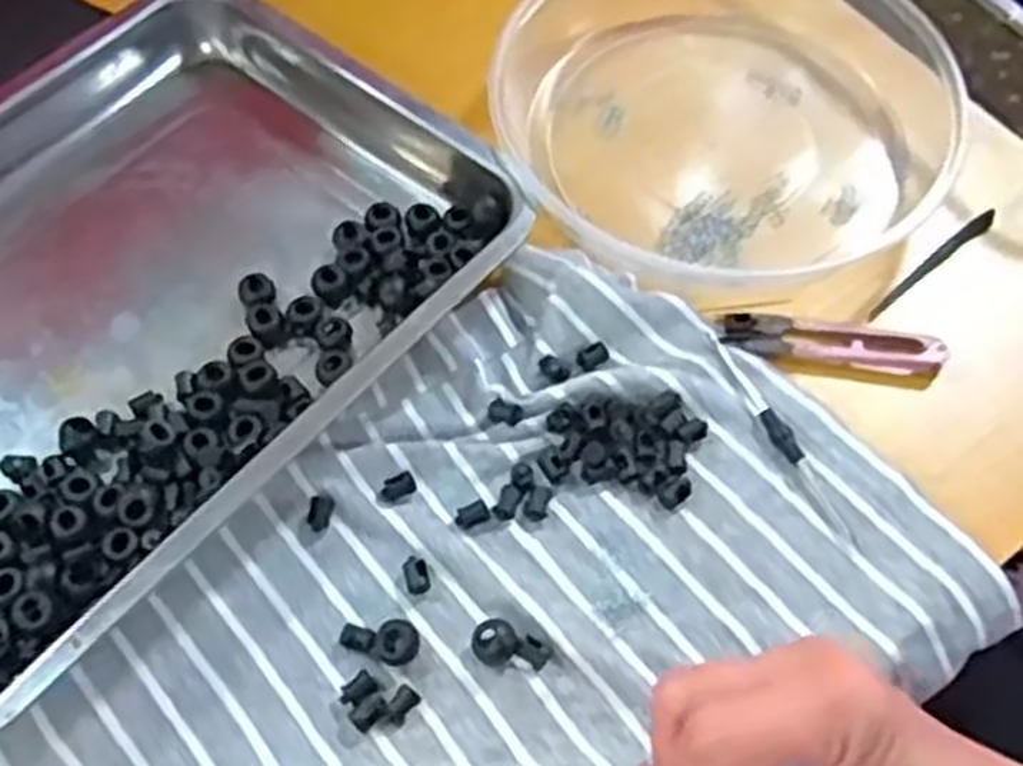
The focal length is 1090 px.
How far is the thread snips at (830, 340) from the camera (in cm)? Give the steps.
Edges: (717, 329), (947, 359)
Physical size ≈ 10.7 cm
Apparent size = √((947 − 717)² + (359 − 329)²) = 232 px
Depth = focal length × physical size / apparent size = 1090 × 10.7 / 232 = 50.3 cm
